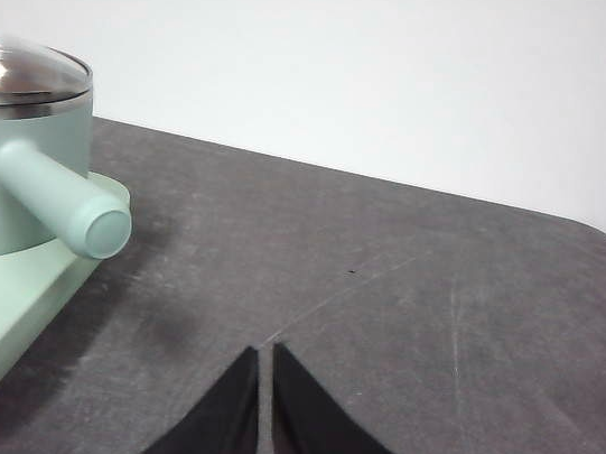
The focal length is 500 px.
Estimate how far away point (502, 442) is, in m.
0.313
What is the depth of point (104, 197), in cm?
22.9
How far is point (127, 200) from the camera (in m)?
0.387
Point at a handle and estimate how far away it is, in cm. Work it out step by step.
Position in the image: (93, 223)
Opposite edges: (40, 221), (80, 177)
Apparent span = √((80 - 40)² + (221 - 177)²) = 59 px
True span ≈ 2.8 cm
Distance from the camera = focal length · true span / apparent span = 500 · 2.8 / 59 = 23.7 cm
